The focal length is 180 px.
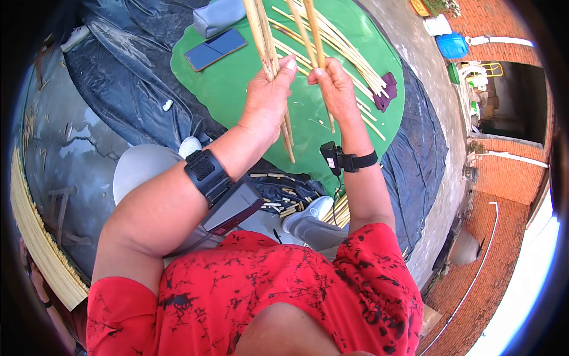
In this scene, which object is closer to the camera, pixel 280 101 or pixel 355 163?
pixel 280 101

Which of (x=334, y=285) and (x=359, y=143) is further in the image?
(x=359, y=143)

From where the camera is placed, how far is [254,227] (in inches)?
29.69

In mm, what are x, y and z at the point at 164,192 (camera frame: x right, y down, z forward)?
(-124, 17, 157)

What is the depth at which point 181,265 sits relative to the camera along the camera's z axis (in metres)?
0.174

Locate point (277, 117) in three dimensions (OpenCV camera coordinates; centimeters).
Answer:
(-1.0, -6.8, 20.4)

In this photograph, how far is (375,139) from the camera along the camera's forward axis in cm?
63.8

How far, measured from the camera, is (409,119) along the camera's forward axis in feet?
3.625

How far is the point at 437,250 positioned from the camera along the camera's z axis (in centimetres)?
239.4

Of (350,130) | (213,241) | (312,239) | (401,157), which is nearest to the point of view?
(350,130)

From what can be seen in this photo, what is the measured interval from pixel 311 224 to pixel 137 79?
879 mm

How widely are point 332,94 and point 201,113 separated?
0.479m

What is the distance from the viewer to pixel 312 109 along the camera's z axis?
51.5cm

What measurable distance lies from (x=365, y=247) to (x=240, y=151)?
23.2cm

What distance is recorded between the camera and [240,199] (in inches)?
6.97

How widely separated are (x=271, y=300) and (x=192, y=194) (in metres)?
0.143

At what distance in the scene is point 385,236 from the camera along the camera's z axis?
0.865 feet

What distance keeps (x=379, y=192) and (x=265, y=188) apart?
478 millimetres

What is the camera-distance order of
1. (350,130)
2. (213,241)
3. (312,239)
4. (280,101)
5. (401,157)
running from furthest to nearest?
(401,157), (312,239), (213,241), (350,130), (280,101)

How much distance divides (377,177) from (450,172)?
107.72 inches

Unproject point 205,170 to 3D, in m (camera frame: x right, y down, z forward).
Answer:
(-0.082, -0.005, 0.174)

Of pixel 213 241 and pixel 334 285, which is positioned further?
pixel 213 241

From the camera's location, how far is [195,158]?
0.177 metres
